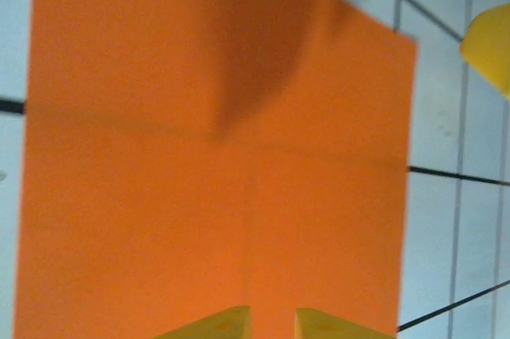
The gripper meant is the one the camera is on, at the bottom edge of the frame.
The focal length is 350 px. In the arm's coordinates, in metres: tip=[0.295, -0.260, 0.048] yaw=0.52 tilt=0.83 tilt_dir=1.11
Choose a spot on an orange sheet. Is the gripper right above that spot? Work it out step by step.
Orange sheet: pixel (218, 134)
Where the gripper would land: (194, 289)
Error right in the picture ≈ 0.009 m
Error up in the picture ≈ 0.055 m
Picture right, in the arm's axes = (cos(yaw), sin(yaw)) = (cos(0.52), sin(0.52)) = (0.868, 0.497)
Picture up, in the arm's axes = (-sin(yaw), cos(yaw)) = (-0.497, 0.868)
Move = error right × picture right + error up × picture up = 0.009 × (0.868, 0.497) + 0.055 × (-0.497, 0.868) = (-0.020, 0.052) m
Target = tip + move = (0.295, -0.260) + (-0.020, 0.052) = (0.275, -0.208) m
Length of the move = √((-0.020)² + 0.052²) = 0.056 m
Lined up (within 0.02 m)? 0.056 ≥ 0.02, so no
